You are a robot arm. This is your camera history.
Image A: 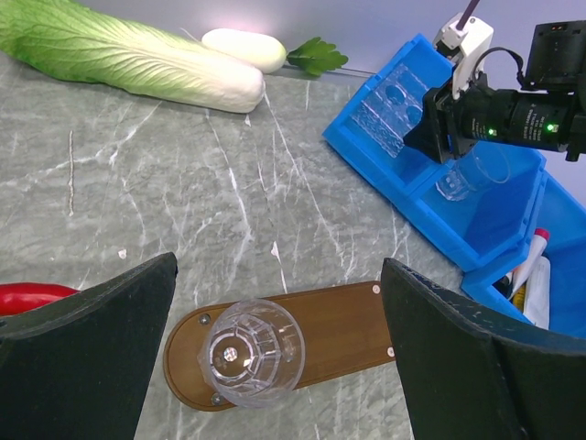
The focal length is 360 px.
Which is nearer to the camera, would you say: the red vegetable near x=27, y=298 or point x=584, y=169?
The red vegetable near x=27, y=298 is closest.
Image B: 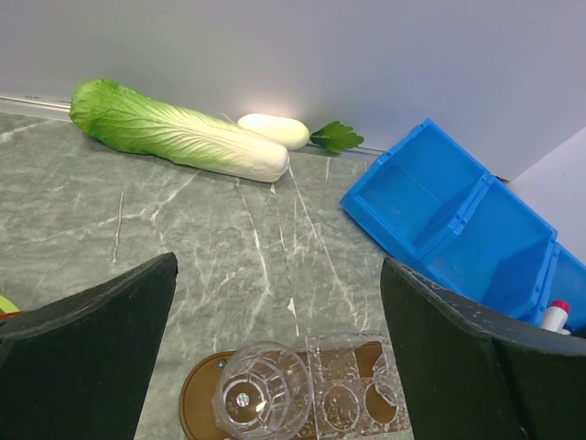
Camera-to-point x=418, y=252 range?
Around 542 millimeters.
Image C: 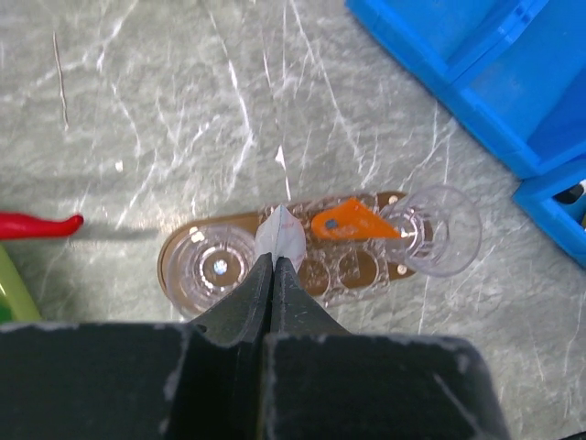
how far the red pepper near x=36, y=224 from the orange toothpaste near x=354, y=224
It's about 236 millimeters.
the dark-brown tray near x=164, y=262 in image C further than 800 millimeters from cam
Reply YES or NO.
NO
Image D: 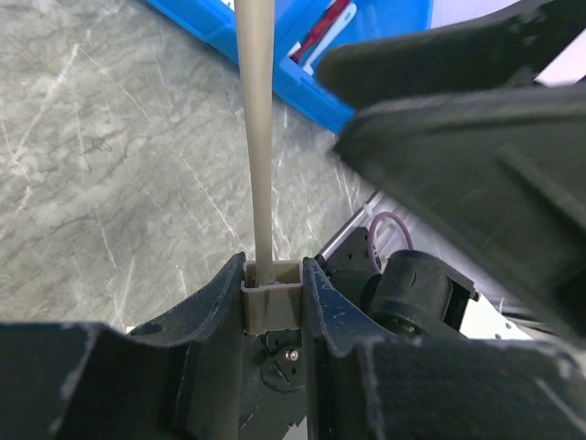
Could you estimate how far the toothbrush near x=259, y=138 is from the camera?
About 97 millimeters.
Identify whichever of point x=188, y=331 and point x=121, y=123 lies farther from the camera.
Point x=121, y=123 is further away.
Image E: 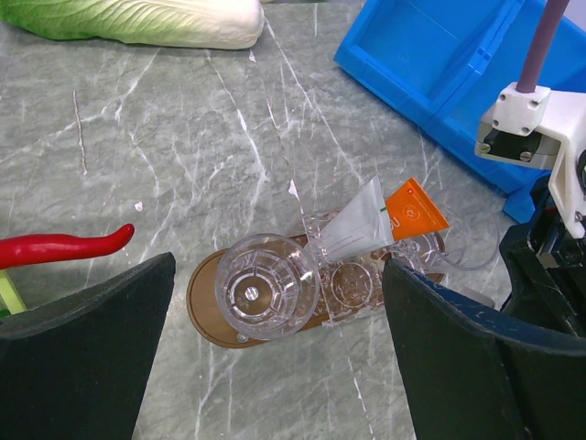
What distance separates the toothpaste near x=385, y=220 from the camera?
239 millimeters.
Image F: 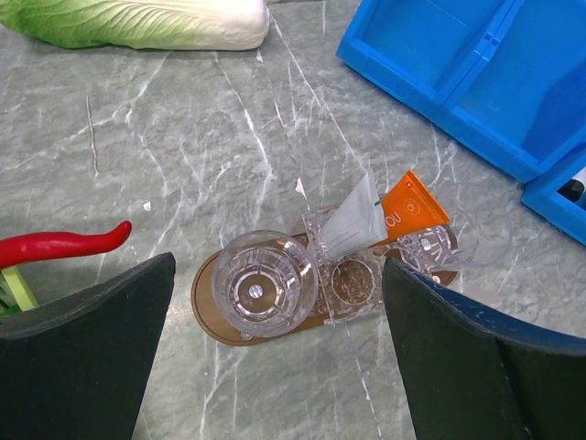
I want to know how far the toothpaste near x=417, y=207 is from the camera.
The toothpaste near x=417, y=207 sits about 269 millimeters away.
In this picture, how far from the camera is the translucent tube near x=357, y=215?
Somewhere near 256 millimeters.
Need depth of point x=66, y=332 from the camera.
79 millimeters or so.
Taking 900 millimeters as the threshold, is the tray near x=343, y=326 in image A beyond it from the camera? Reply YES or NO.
NO
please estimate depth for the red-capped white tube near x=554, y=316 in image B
594 millimeters.
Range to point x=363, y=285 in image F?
That's 305 millimeters.
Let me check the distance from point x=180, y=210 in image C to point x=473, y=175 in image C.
I'd say 367 millimeters.
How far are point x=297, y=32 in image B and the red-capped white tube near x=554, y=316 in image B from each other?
Straight line: 613 millimeters.
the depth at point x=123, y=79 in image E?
The depth is 427 millimeters.
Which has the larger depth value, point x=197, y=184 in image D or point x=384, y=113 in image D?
Point x=197, y=184 in image D is further away.
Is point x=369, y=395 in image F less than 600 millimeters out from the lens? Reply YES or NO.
YES
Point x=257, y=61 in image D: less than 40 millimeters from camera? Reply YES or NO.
NO
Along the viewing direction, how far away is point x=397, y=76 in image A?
About 587 millimeters from the camera.
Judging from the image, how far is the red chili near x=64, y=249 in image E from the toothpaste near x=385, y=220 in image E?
I'd say 223 millimeters.
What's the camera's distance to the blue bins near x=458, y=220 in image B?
It's roughly 532 millimeters from the lens.
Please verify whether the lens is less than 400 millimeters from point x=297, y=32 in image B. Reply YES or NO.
NO
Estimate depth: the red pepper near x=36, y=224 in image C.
The red pepper near x=36, y=224 in image C sits about 260 millimeters away.
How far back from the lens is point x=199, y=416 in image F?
Approximately 346 millimeters.
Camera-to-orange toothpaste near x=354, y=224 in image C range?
Around 278 millimeters.
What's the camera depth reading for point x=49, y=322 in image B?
Close to 78 millimeters.
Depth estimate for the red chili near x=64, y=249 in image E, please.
Roughly 249 millimeters from the viewpoint.
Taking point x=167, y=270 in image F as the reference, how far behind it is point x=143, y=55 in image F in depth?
My estimate is 314 millimeters.
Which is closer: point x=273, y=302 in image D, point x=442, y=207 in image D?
Looks like point x=442, y=207 in image D.
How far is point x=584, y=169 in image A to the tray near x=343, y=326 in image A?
621 millimeters or so.
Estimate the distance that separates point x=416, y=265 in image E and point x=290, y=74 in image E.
About 302 millimeters.
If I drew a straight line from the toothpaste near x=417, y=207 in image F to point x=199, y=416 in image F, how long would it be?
The distance is about 283 millimeters.
